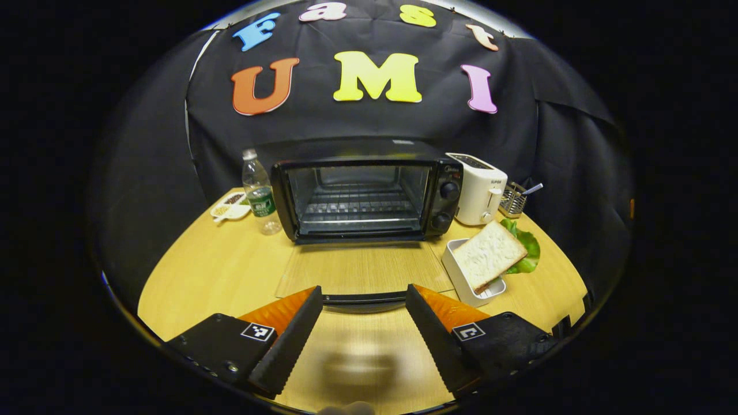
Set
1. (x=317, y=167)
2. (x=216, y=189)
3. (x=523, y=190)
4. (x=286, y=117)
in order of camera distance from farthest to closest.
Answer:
(x=216, y=189), (x=286, y=117), (x=523, y=190), (x=317, y=167)

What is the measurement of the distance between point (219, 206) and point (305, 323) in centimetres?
55.7

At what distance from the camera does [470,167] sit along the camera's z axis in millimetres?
361

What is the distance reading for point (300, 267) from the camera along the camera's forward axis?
0.313 metres

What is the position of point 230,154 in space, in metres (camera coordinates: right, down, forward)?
(-0.583, -0.284, 0.593)

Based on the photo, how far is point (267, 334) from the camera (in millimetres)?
61

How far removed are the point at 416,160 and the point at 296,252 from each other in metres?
0.296

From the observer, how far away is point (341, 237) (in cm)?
34.9

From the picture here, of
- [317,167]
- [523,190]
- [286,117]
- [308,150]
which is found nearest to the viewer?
[317,167]

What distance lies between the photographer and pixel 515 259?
19.1cm

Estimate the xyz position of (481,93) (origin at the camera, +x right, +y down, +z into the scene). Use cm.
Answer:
(51.2, -60.7, 52.3)

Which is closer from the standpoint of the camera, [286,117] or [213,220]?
[213,220]

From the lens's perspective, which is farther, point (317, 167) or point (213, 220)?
point (213, 220)

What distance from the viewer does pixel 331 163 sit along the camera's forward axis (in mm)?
267

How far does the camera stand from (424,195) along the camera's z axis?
32.1cm

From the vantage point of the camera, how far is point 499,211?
46.5cm

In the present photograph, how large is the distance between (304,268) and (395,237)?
0.617 ft

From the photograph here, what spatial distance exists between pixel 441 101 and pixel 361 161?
23.88 inches

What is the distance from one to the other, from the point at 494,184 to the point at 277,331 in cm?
45.0

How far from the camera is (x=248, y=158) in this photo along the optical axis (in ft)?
0.971

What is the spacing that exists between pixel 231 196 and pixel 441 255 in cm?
63.8

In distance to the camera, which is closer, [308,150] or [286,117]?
[308,150]

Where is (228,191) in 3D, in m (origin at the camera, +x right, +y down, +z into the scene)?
(-0.655, -0.118, 0.683)
